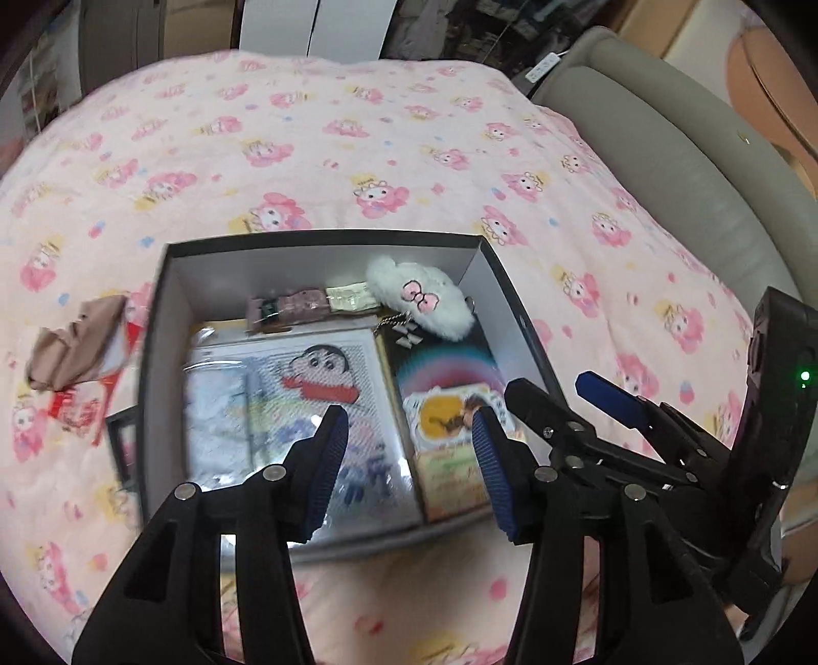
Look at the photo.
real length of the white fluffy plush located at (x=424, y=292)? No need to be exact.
0.11 meters.
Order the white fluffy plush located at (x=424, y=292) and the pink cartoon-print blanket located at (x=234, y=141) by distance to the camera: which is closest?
The white fluffy plush.
